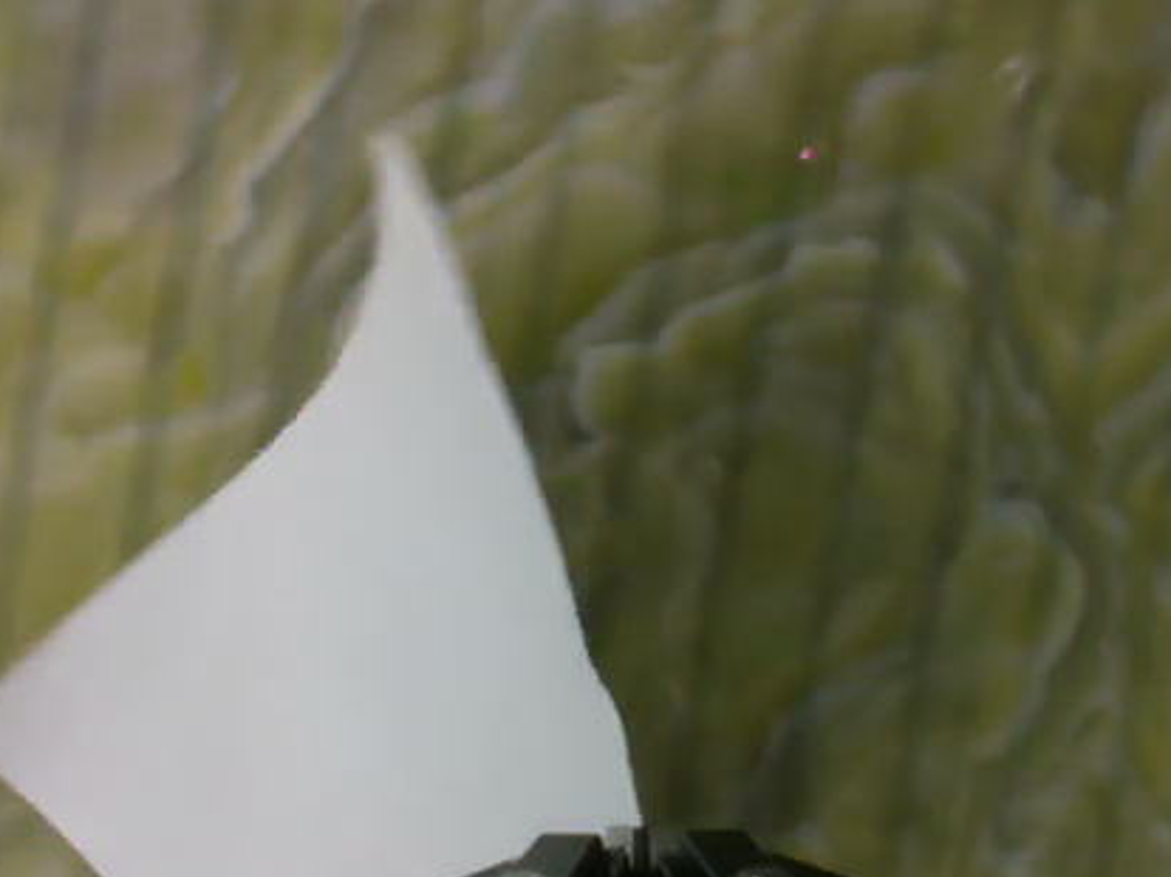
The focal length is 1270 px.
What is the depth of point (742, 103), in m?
0.449
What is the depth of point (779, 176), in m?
0.453
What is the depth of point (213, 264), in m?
0.434
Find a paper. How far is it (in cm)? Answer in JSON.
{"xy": [304, 725], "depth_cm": 44.6}
